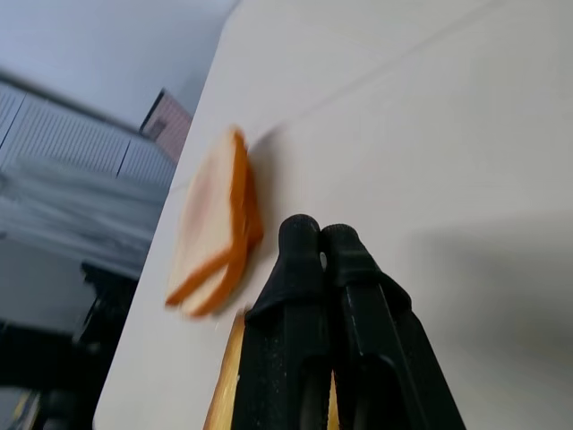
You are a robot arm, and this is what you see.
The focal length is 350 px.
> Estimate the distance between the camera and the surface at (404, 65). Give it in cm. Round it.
19 centimeters
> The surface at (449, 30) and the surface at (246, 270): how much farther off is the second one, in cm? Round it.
10 centimeters
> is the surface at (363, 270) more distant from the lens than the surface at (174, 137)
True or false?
false
